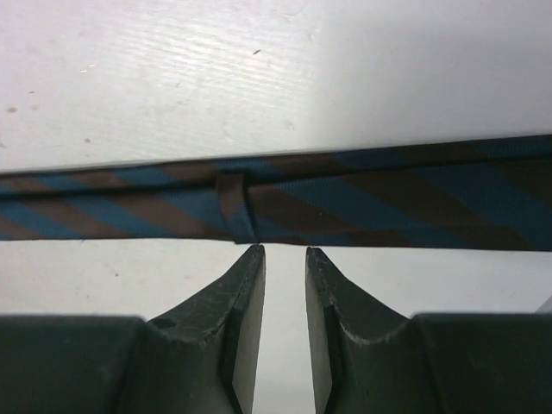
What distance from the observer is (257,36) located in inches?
5.93

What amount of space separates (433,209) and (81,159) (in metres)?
0.193

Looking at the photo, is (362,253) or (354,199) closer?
(354,199)

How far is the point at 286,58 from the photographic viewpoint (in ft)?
0.505

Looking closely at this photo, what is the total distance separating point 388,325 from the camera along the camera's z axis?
7.1cm

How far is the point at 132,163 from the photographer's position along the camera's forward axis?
8.25 inches

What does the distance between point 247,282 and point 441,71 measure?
0.111 m

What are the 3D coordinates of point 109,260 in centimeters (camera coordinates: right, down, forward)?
(-12.0, 3.9, 27.5)

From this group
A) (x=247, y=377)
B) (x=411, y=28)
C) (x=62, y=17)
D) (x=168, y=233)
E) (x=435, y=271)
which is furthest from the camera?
(x=168, y=233)

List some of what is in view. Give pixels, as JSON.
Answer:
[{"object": "tie", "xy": [411, 198]}]

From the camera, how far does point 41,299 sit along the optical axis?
0.339 meters

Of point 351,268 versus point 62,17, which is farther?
point 351,268

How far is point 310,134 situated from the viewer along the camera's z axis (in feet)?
0.571

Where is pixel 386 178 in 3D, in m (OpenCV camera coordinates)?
(0.053, -0.014, 0.177)

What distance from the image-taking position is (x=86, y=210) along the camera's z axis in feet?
0.782

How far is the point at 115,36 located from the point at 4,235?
0.193 m

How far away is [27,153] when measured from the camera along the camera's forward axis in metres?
0.223

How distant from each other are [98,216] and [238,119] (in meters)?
0.123
